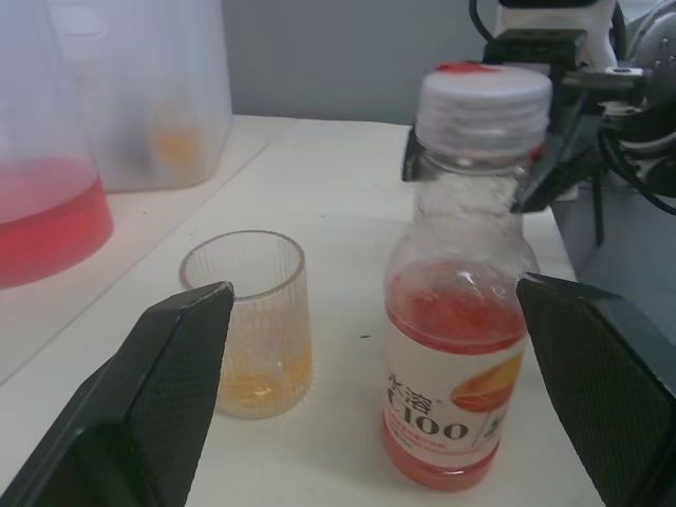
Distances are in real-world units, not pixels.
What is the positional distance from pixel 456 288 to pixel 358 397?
0.135 metres

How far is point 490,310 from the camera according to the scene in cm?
15.6

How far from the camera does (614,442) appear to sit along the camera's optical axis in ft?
0.219

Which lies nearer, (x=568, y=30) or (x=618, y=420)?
(x=618, y=420)

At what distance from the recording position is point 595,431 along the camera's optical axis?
0.072 m

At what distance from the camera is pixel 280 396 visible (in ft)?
0.810

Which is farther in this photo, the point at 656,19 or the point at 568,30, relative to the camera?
the point at 656,19

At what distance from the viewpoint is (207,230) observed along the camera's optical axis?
0.444 metres

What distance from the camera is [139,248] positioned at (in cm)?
41.9

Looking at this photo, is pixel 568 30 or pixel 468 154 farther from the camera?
pixel 568 30

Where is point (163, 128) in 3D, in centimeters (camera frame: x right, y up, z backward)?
(-19.6, 14.1, -47.0)

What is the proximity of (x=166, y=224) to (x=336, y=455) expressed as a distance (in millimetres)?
326

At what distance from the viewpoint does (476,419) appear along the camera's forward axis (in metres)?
0.181

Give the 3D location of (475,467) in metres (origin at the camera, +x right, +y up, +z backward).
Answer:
(0.068, -0.105, -0.204)

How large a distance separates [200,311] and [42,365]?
0.946 feet

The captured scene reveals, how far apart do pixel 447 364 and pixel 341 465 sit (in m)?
0.102

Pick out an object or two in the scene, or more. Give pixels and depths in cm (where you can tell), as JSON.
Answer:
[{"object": "glass", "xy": [249, 322]}, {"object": "juice bottle", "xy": [459, 350], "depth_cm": 16.1}]

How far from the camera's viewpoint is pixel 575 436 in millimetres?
77
